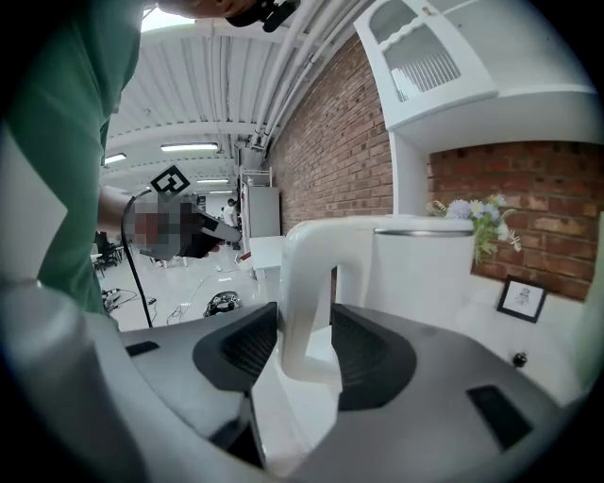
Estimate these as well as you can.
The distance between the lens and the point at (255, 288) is 201.0 cm.
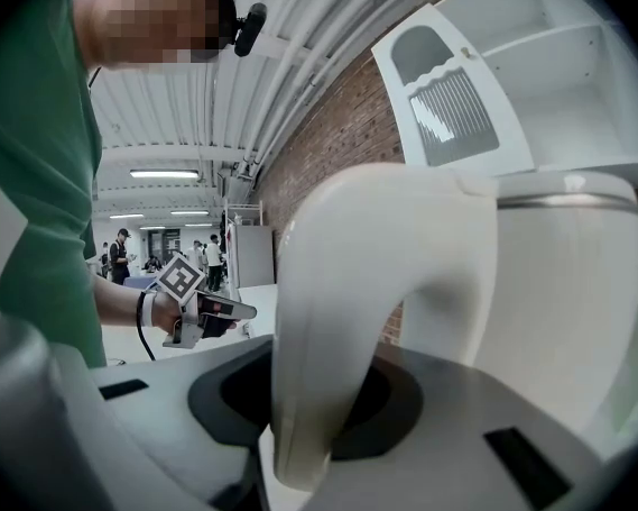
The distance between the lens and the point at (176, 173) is 210.6 cm.
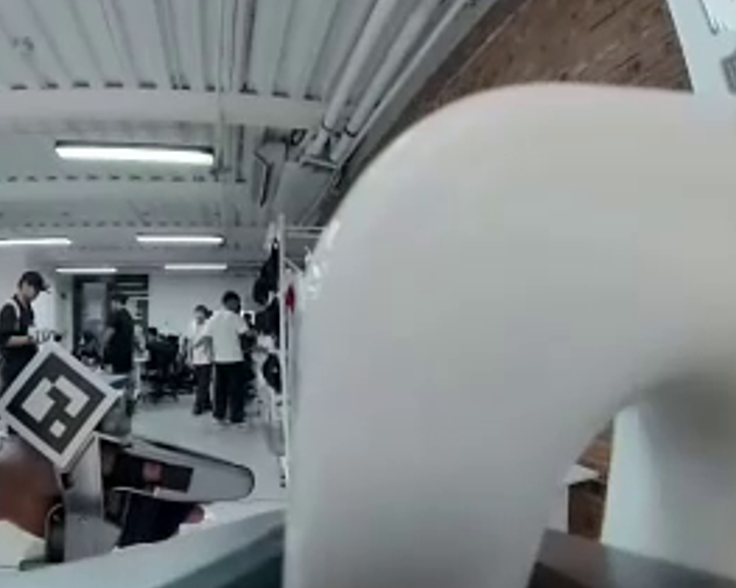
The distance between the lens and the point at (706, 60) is 50.0 cm.
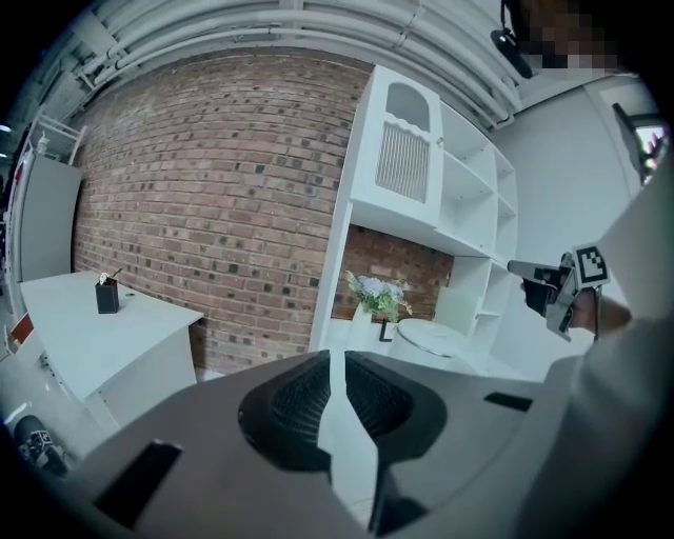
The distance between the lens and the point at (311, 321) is 73.6 cm.
